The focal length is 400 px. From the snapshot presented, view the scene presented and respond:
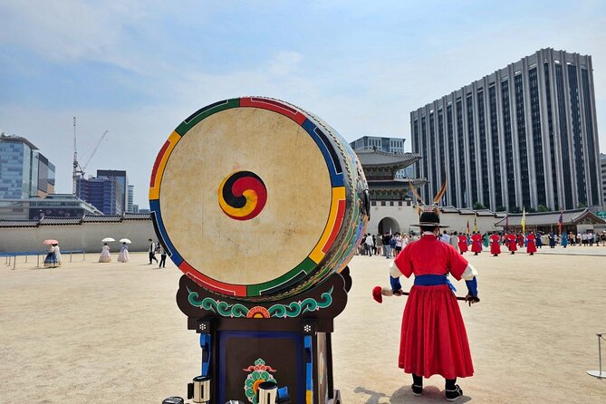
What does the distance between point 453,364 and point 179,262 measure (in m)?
2.26

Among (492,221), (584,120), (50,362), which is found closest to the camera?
(50,362)

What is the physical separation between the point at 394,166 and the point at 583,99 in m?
53.6

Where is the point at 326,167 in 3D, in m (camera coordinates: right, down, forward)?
(0.13, -0.19, 2.18)

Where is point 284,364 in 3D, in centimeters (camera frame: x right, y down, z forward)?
(-10, 92, 227)

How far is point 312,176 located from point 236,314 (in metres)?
0.91

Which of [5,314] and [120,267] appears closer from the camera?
[5,314]

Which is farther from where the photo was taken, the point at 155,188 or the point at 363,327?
the point at 363,327

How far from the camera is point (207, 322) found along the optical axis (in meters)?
2.31

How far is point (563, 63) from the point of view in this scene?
69875mm

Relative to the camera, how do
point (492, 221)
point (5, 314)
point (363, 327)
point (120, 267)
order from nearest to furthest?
point (363, 327)
point (5, 314)
point (120, 267)
point (492, 221)

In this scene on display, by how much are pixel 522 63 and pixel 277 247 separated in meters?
84.8

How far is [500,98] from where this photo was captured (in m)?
76.2

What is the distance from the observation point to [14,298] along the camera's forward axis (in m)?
8.66

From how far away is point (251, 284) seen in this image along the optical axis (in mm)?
2193

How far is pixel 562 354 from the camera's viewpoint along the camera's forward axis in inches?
162

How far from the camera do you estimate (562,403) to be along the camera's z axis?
2943mm

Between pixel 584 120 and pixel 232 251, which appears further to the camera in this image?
pixel 584 120

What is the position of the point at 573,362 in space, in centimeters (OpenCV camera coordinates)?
(261, 155, 385)

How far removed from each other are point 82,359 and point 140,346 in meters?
0.63

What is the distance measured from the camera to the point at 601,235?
35.2 m

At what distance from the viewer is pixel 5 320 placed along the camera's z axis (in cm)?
630

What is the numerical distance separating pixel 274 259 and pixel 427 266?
1.71 metres
